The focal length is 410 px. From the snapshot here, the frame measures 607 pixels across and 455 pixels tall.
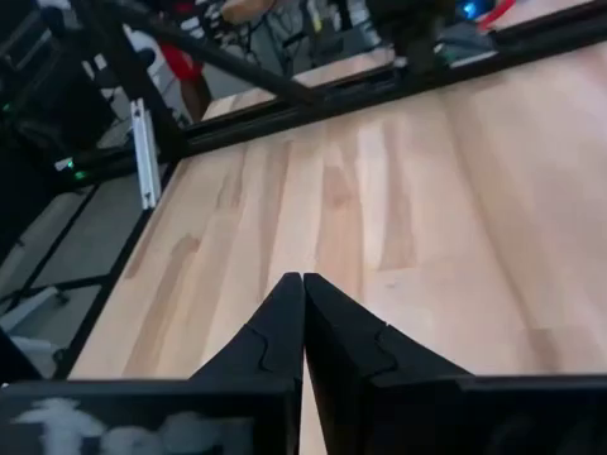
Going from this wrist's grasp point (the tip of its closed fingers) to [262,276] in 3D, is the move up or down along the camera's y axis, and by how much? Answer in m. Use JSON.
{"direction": "down", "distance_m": 0.027}

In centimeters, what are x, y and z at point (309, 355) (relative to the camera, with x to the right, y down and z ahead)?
(0.1, 2.9, 9.5)

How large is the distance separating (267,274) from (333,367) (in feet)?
0.985

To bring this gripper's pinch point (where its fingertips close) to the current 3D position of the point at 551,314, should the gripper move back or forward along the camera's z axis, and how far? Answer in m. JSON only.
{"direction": "forward", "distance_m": 0.160}

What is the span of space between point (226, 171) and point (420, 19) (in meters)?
0.293

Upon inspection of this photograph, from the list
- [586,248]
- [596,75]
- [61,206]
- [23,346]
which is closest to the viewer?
[586,248]

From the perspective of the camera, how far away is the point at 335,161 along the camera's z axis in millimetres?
475

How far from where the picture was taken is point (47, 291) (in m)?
1.887

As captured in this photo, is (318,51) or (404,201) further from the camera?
(318,51)

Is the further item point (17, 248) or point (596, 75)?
point (17, 248)

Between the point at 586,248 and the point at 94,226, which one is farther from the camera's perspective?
the point at 94,226

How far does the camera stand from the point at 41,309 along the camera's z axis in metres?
1.873

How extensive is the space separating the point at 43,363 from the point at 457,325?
179.3 centimetres

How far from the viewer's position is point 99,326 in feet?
1.301

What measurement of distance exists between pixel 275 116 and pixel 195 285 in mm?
283

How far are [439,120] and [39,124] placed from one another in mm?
593

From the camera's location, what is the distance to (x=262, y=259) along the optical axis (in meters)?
0.393

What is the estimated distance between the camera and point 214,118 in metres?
0.645

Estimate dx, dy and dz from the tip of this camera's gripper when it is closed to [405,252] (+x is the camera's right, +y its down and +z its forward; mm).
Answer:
(81, 2, 234)

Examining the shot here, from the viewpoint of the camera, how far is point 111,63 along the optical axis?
52.2 cm

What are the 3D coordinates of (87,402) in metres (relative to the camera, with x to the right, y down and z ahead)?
(-0.018, 0.014, 0.032)

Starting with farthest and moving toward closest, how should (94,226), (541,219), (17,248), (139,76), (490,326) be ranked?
1. (17,248)
2. (94,226)
3. (139,76)
4. (541,219)
5. (490,326)

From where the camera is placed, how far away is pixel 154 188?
54.9 centimetres

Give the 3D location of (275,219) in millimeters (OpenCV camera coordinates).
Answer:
(-31, -9, 434)

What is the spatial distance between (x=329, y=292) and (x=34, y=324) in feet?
7.098

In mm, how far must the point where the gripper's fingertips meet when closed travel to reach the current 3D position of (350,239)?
269

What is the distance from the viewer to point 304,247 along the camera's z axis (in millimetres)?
388
